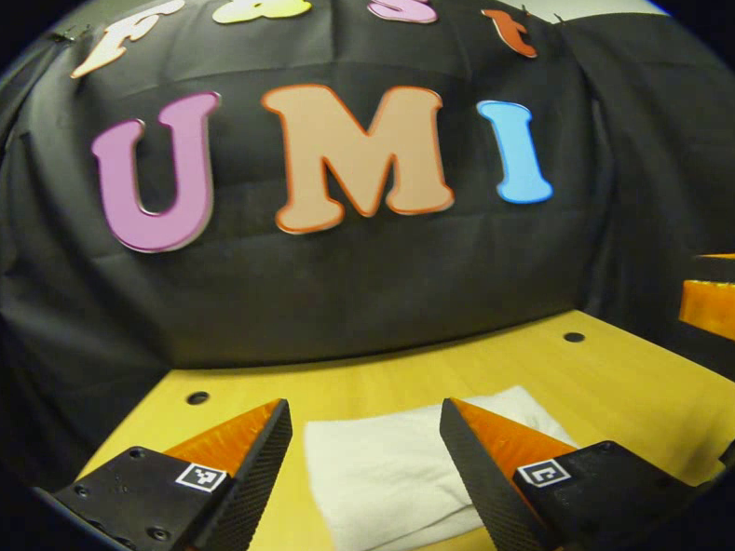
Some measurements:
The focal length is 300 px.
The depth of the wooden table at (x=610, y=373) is 408 mm.
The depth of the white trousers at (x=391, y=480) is 276 mm.
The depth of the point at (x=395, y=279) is 588 mm.
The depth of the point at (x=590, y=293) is 744 mm.
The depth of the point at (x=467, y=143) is 542 mm.
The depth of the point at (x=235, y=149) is 448 mm.
